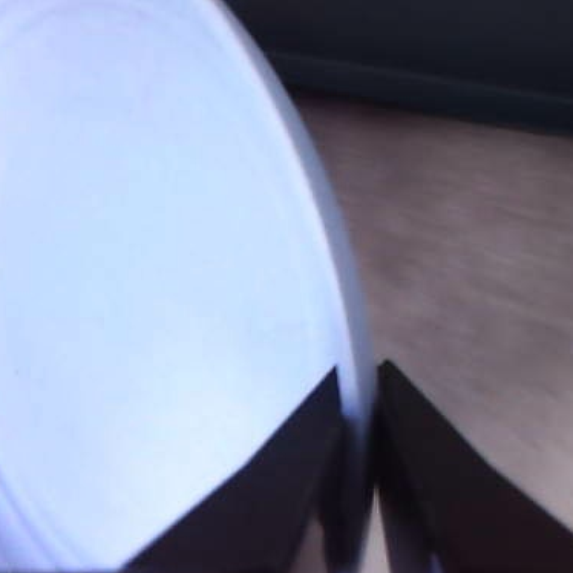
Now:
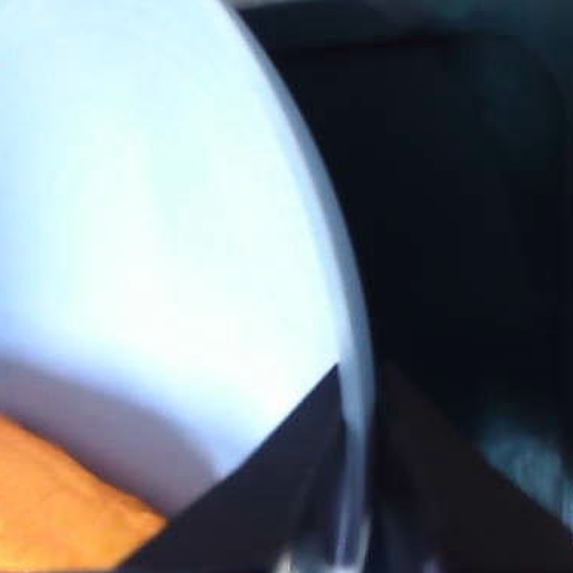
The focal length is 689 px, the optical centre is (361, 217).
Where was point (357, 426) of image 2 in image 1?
moved
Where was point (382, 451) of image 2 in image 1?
on the gripper
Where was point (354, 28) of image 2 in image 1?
out of view
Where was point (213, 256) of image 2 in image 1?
out of view
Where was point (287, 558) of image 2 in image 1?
on the gripper
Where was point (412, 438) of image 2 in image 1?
on the gripper
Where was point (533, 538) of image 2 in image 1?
on the gripper
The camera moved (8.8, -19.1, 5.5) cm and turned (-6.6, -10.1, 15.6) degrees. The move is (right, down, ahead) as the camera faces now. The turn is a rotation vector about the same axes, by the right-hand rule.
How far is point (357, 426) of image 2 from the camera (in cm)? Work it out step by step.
Match in image 1: it moved, so can't triangulate
Estimated depth ≈ 10.1 cm
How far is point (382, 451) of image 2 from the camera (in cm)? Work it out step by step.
Match in image 1: it moves with the camera, so can't triangulate
Estimated depth ≈ 10.4 cm
